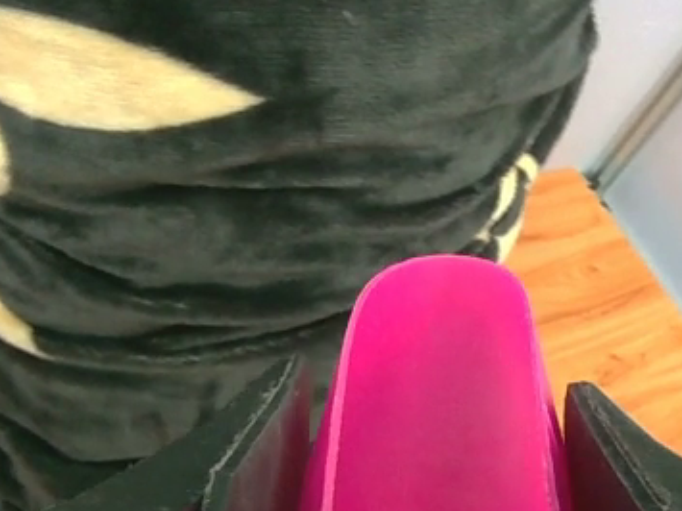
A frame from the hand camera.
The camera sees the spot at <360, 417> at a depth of 130 mm.
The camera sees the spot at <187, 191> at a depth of 276 mm.
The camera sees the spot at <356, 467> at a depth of 121 mm.
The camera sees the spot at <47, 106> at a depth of 247 mm.
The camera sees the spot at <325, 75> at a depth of 246 mm.
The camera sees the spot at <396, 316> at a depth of 151 mm.
